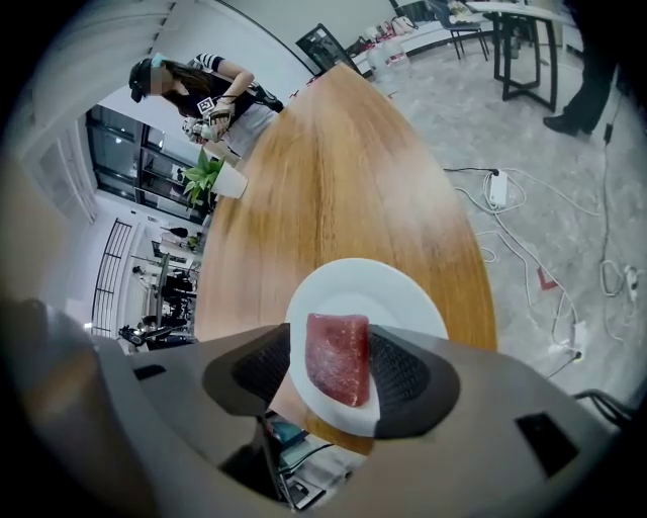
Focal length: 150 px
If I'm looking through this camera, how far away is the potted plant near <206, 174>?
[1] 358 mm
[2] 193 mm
[1]
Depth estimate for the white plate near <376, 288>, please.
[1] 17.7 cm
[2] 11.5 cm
[2]
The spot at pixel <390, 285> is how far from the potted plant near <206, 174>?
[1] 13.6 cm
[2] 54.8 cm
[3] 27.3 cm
[2]
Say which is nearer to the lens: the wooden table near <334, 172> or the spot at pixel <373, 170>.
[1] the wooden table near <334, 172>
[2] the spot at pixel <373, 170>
[2]
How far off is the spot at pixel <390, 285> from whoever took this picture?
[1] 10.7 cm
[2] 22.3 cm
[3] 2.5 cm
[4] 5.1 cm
[1]
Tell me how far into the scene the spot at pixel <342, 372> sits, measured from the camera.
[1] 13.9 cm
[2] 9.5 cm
[2]
